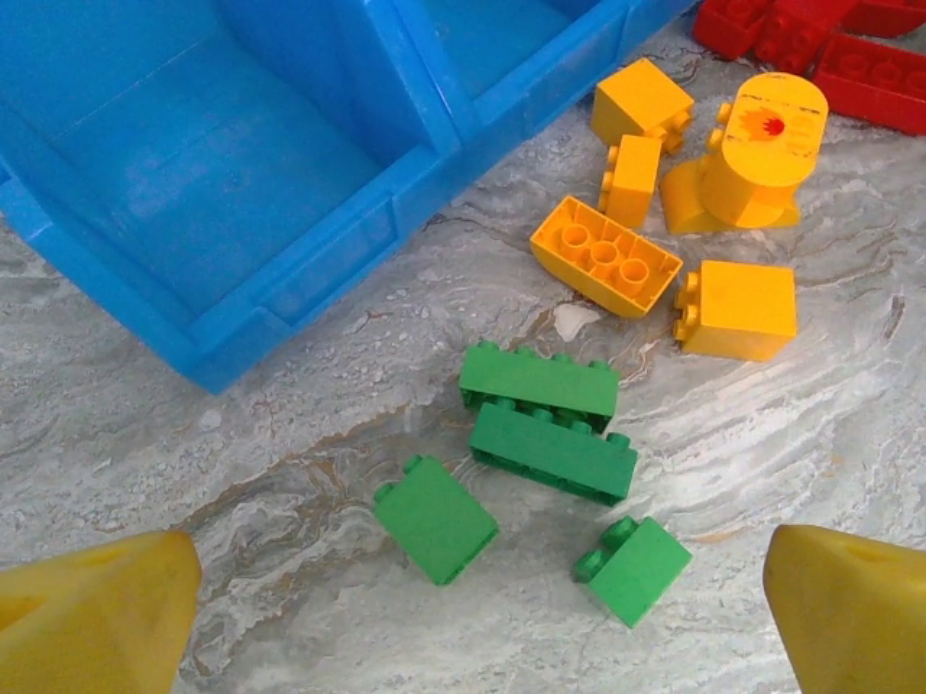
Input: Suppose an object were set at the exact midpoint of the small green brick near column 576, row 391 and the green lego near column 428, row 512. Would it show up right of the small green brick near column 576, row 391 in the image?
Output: no
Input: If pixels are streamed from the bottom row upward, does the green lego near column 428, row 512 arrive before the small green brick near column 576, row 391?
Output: yes
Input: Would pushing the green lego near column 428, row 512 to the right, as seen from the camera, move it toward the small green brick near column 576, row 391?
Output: yes
